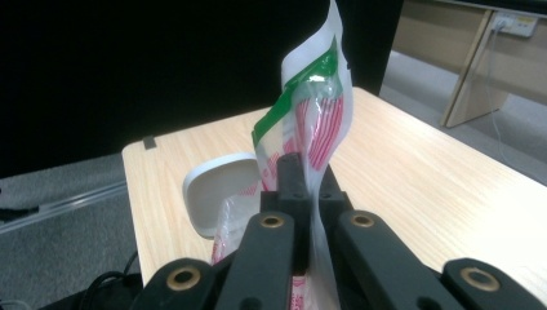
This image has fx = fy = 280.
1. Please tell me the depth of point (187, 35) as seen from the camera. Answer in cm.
97.1
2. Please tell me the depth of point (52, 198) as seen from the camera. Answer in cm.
125.4
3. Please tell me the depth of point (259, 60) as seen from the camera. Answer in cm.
111.3
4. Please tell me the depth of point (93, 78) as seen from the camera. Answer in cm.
96.3
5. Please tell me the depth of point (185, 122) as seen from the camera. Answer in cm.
118.7
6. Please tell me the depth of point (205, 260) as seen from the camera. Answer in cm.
35.2
